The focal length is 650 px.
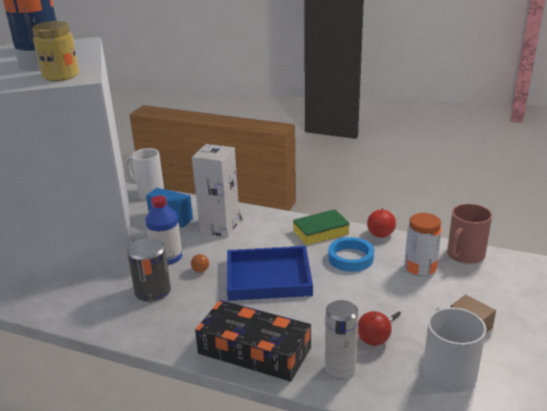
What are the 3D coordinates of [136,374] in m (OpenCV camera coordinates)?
(-0.442, 0.545, 2.094)

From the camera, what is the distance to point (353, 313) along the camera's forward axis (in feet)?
3.416

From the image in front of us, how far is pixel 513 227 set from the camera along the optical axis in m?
2.793

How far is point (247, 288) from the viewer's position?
1.285 m

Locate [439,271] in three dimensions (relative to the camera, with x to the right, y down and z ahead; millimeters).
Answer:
(345, 138, 1361)

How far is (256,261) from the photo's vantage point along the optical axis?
1.410 m

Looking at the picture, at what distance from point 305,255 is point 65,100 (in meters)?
0.565

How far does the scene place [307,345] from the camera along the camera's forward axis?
3.762 feet

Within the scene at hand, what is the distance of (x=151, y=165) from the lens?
1.620 metres

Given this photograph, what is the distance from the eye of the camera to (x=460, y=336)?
1114 millimetres

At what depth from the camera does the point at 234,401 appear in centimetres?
197.7

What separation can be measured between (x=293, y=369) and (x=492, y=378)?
0.335m

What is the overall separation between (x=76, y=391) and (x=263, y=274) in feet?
3.285

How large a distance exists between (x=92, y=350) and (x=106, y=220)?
0.270 metres

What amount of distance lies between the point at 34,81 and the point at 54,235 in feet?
1.005

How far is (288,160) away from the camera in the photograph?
2.847 meters

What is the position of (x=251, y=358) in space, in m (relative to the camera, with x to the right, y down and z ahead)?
(-0.038, 0.262, 1.111)
